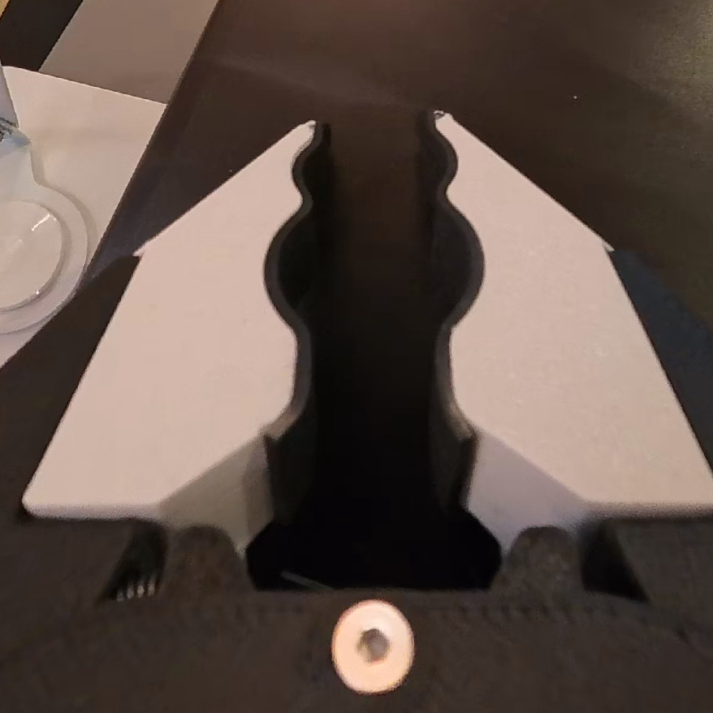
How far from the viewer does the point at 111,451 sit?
7.3cm

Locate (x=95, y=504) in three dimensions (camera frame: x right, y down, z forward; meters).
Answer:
(-0.025, 0.013, 0.069)

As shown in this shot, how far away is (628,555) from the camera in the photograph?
0.065 meters

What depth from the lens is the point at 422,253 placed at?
0.145m

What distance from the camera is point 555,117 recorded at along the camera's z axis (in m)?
0.148

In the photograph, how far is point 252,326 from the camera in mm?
84

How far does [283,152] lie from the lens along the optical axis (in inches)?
4.42

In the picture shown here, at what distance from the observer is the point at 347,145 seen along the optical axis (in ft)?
0.491

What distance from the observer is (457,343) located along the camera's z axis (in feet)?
0.266

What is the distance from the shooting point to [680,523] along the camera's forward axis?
0.067 metres
